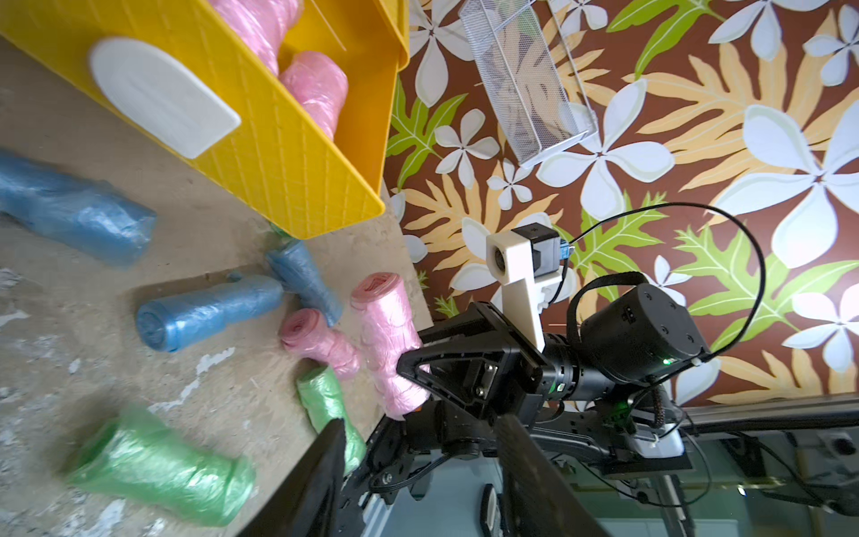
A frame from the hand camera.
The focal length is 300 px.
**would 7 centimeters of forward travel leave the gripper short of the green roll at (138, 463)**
no

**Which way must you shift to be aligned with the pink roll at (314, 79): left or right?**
left

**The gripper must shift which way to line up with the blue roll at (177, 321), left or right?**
left

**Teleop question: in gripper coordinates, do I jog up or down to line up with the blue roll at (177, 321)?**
down

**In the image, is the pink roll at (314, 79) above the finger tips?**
yes

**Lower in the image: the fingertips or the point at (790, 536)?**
the point at (790, 536)

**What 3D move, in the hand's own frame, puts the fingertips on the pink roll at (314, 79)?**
6.9 centimeters left, 9.9 centimeters up and 15.2 centimeters forward

